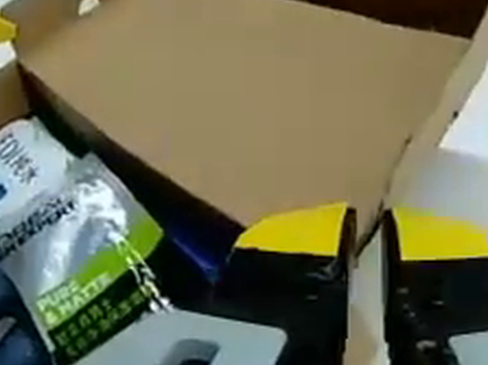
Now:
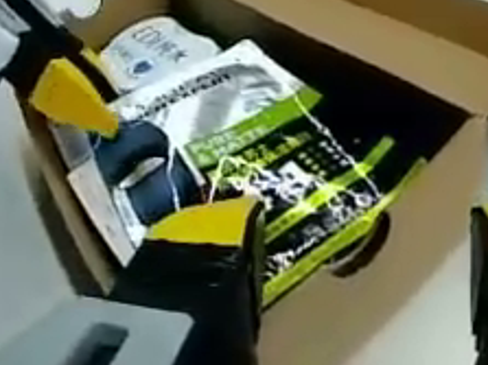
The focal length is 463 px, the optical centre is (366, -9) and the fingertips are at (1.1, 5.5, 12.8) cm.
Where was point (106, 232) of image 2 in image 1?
out of view
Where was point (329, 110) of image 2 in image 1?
[164, 253]
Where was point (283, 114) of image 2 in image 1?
[122, 260]
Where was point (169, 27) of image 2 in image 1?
[28, 132]
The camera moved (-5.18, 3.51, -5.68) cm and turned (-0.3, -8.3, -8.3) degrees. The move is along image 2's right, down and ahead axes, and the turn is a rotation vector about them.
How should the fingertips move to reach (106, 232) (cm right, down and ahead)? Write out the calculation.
Same point in image 1: out of view, so can't triangulate
Depth ~ 15.5 cm
Right of the camera ~ -11.1 cm
Down from the camera ~ 10.3 cm
From the fingertips = (right, down, depth) - fingertips = (-11.1, 10.3, 15.5) - (1.1, 5.5, 12.8) = (-12.2, 4.8, 2.7) cm
Would closing now pinch that exact spot? no
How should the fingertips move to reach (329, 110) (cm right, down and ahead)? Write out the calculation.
Same point in image 1: (164, 253)
Lens distortion: too large to triangulate
Depth ~ 22.2 cm
Right of the camera ~ -1.8 cm
Down from the camera ~ 5.9 cm
From the fingertips = (right, down, depth) - fingertips = (-1.8, 5.9, 22.2) - (1.1, 5.5, 12.8) = (-2.9, 0.4, 9.4) cm
Would closing now pinch that exact spot? no
